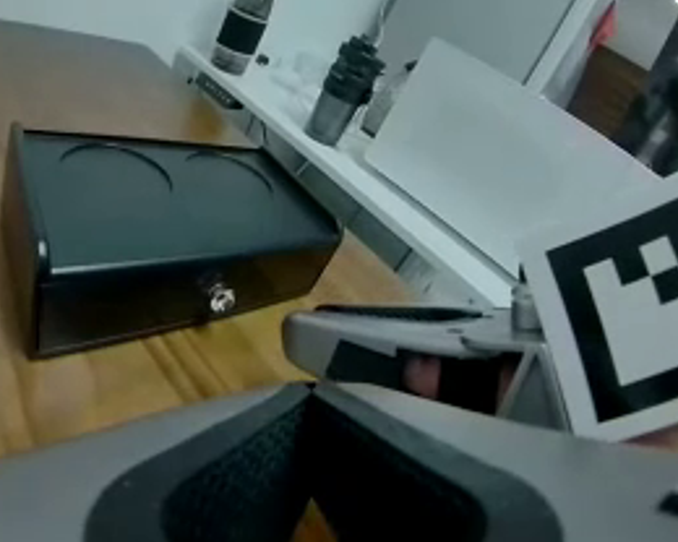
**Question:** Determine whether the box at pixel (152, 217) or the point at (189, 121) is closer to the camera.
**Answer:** The box at pixel (152, 217)

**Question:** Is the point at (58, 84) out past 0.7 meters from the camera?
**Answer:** No

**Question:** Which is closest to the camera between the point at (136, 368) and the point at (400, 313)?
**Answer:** The point at (400, 313)

